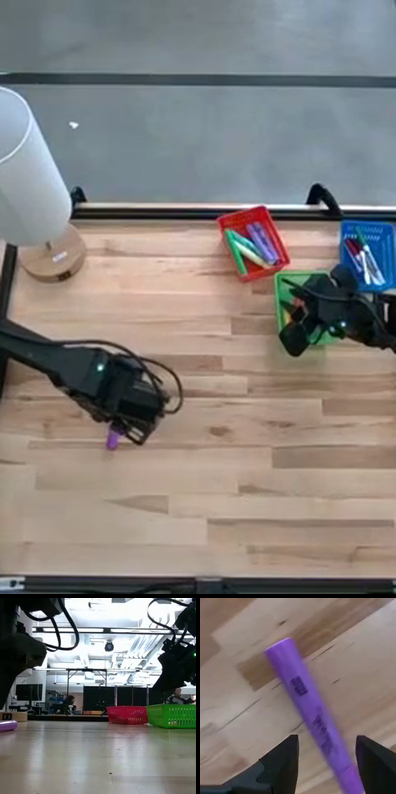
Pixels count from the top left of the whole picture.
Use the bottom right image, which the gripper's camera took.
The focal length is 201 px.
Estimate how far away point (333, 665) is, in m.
0.128
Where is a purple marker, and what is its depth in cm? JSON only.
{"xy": [312, 717], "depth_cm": 12.5}
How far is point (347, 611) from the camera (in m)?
0.117
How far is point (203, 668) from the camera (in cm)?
12.8
